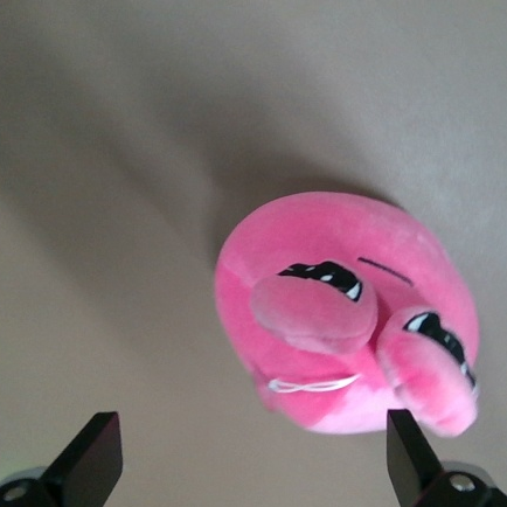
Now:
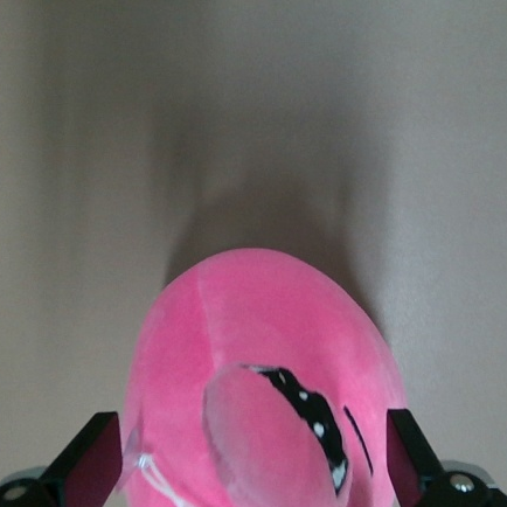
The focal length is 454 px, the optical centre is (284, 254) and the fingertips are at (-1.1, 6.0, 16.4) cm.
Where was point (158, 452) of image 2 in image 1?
[278, 374]
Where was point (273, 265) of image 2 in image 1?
[259, 216]
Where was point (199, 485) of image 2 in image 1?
[308, 369]
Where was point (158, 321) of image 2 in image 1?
[222, 303]
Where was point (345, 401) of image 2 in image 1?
[356, 254]
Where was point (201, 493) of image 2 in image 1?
[314, 372]
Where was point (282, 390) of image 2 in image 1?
[289, 274]
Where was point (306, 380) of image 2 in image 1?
[315, 261]
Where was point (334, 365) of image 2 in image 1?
[332, 239]
